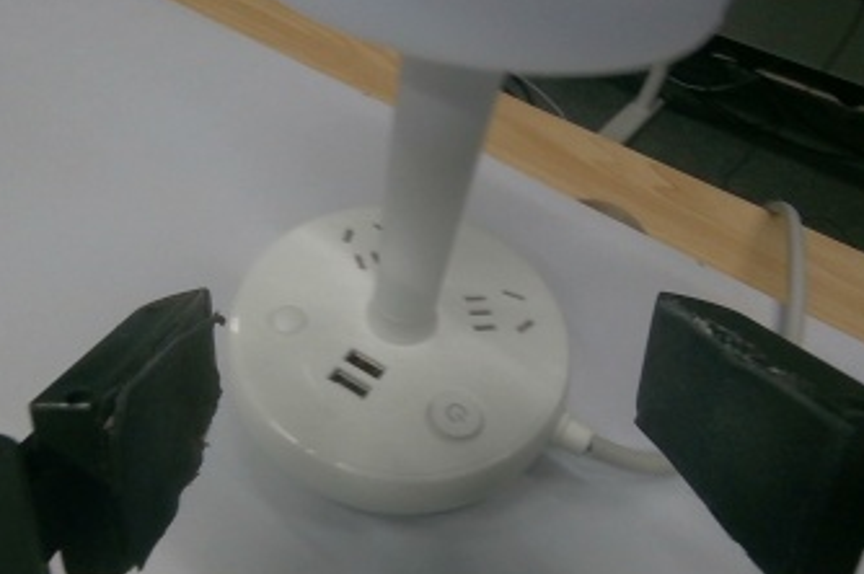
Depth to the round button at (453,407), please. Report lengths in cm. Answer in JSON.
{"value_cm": 16.9}

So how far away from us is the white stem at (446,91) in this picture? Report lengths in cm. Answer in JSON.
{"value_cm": 11.8}

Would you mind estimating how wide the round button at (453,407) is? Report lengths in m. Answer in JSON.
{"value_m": 0.016}

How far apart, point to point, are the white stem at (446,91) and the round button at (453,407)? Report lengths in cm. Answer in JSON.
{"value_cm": 9.3}

